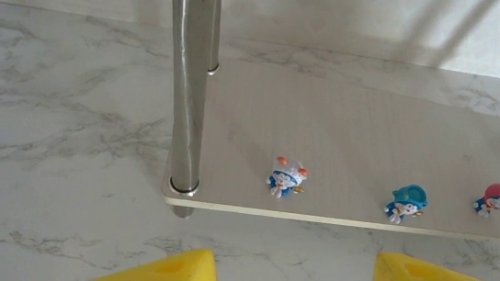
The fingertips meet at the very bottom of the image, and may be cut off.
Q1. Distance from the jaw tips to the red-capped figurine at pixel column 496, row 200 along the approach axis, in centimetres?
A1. Roughly 26.7 cm.

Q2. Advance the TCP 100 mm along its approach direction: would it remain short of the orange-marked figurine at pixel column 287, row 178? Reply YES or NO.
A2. YES

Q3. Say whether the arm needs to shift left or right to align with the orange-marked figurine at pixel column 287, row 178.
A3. Left, that's it.

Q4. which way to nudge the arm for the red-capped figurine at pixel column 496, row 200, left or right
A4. Right, judging by the image.

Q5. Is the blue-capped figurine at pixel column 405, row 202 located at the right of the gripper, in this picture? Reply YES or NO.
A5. YES

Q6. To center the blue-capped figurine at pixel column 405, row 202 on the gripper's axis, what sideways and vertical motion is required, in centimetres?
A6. The alignment correction needed for the blue-capped figurine at pixel column 405, row 202 in the end effector's frame is 10.9 cm to the right and 14.6 cm down.

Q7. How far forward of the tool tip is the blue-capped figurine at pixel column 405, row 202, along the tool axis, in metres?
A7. Roughly 0.229 m ahead of the tips.

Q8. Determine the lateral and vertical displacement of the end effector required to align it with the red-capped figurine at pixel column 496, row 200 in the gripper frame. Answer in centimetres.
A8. Aligning the claw with the red-capped figurine at pixel column 496, row 200 in gripper coordinates takes 22.7 cm to the right and 17.1 cm down.

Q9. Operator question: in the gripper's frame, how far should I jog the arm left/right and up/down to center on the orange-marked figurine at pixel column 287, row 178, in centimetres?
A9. The gripper should go 1.0 cm to the left and 11.2 cm down.

